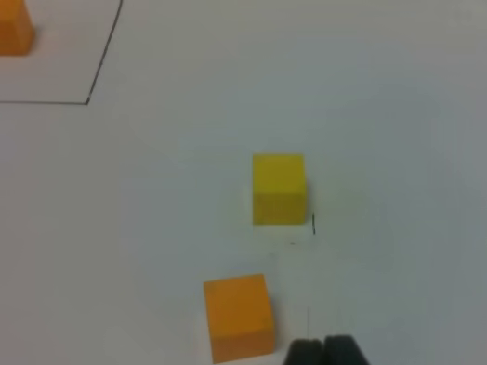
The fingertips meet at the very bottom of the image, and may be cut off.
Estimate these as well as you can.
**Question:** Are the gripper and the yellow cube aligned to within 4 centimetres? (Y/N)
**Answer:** N

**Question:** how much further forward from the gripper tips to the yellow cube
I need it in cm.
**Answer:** 30.1

